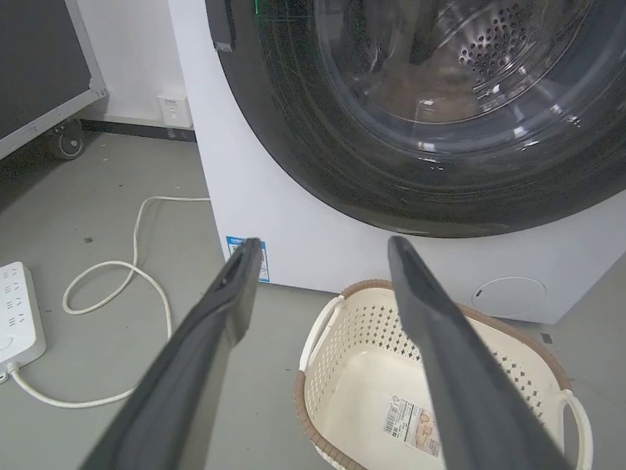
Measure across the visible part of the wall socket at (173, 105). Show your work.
True size ~ 11.8 cm
Edge pixels: (170, 90), (178, 128)
Apparent size = sqrt((178 - 170)**2 + (128 - 90)**2) = 39 px
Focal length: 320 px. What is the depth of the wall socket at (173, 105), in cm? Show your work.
Depth = focal length * true size / apparent size = 320 * 11.8 / 39 = 96.8 cm
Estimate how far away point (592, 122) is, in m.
0.31
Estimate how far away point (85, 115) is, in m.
1.09
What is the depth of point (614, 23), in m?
0.29
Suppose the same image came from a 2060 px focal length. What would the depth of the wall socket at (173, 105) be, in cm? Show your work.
Depth = focal length * true size / apparent size = 2060 * 11.8 / 39 = 623.3 cm
